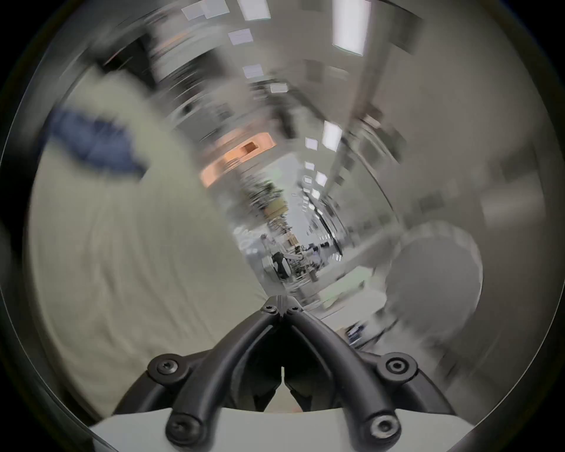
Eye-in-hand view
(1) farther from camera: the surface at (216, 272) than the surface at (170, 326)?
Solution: yes
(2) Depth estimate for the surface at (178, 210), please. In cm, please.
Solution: 59.5 centimeters
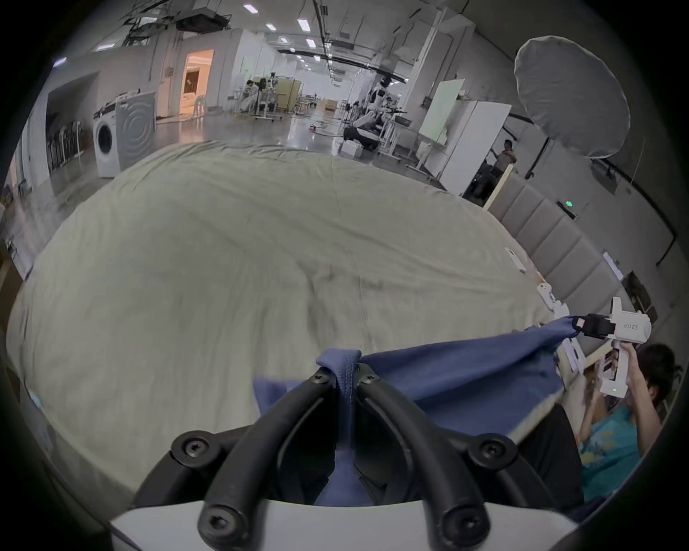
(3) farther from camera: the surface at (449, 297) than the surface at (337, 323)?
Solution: yes
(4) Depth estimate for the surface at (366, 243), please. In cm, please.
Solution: 43.3 centimeters
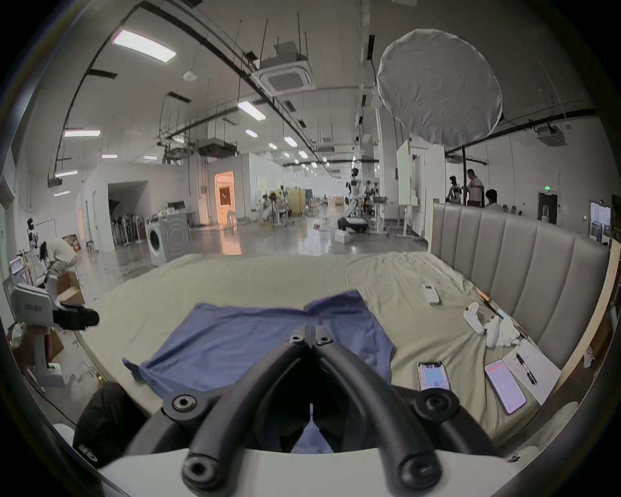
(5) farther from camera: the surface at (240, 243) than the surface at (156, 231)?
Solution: yes
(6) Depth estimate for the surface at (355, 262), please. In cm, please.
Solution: 103.1 centimeters
